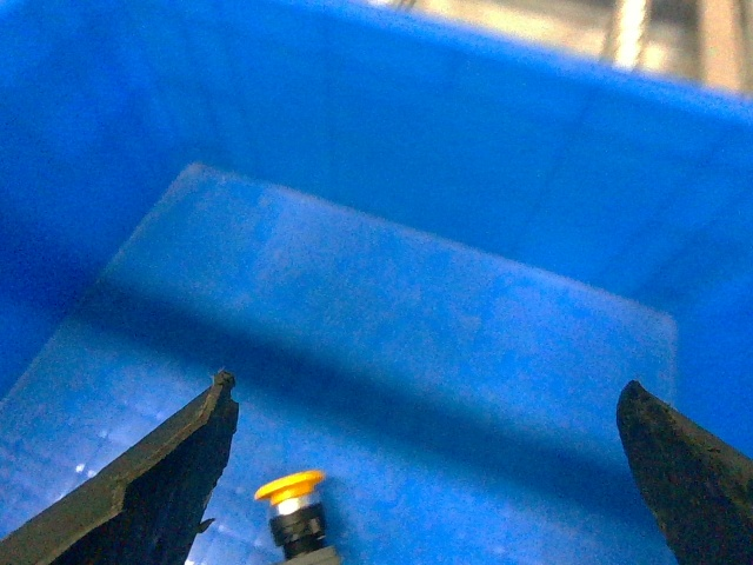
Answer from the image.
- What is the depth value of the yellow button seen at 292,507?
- About 24.4 cm from the camera.
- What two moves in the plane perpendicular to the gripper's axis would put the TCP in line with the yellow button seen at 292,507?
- In the gripper's own frame, pointing the fingers straight at the yellow button seen at 292,507 calls for a shift of 5.8 cm to the left and 14.6 cm down.
